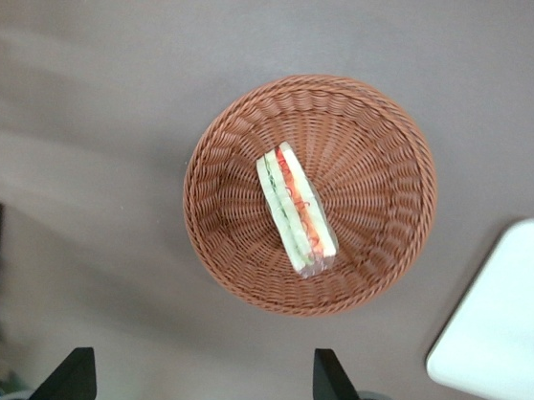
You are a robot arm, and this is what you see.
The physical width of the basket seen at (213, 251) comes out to 0.289 m.
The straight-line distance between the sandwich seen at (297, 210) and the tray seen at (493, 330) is 0.366 m.
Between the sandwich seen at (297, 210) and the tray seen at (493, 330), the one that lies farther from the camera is the tray.
